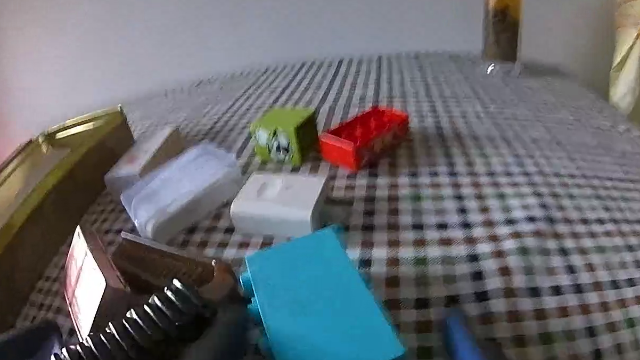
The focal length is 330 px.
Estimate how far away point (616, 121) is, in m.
0.266
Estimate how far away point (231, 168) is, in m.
0.199
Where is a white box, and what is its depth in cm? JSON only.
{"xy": [273, 204], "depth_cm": 16.7}
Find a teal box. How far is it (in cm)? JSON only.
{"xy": [332, 343], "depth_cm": 9.6}
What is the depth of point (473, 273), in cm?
14.6
